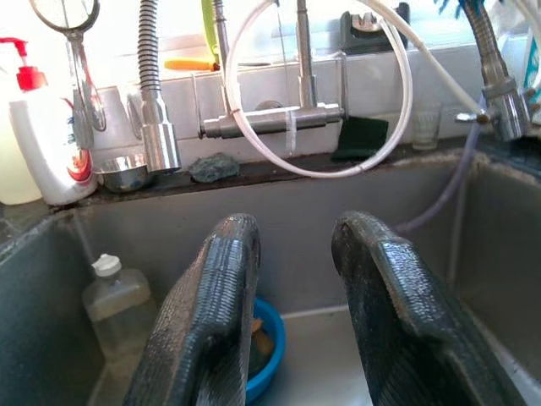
Seen from the camera, the tap at pixel (271, 123) lies at a depth of 415mm.
Looking through the camera, the sink at pixel (499, 254) is about 398mm away.
In this image, the depth of the blue bowl at pixel (265, 351) is roughly 425mm.
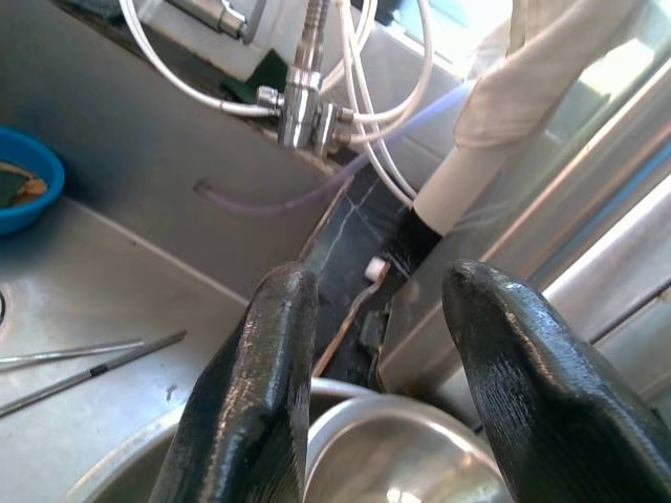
Seen from the camera, the point at (466, 456) lies at a depth of 183mm.
Looking through the camera, the point at (202, 300) is about 517mm away.
In this image, the depth of the small steel bowl at pixel (419, 465) is roughly 184mm.
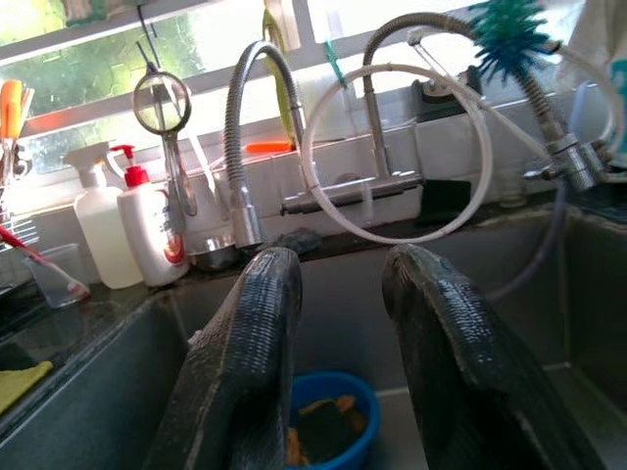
Seen from the camera, the blue bowl at pixel (328, 422) lies at a depth of 493mm.
Looking through the camera, the point at (352, 123) is about 550mm away.
In this image, the depth of the point at (499, 342) is roughly 61mm.
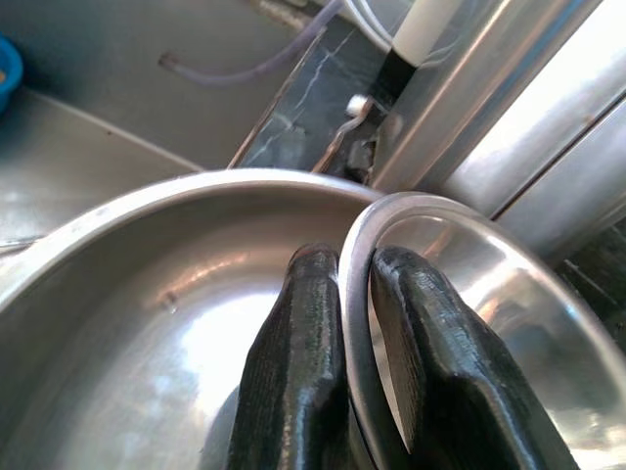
Seen from the camera, the larger steel bowl at pixel (148, 293) lies at a depth of 119mm.
Looking through the camera, the point at (259, 96) is about 429mm away.
In this image, the depth of the point at (383, 270) is roughly 86mm.
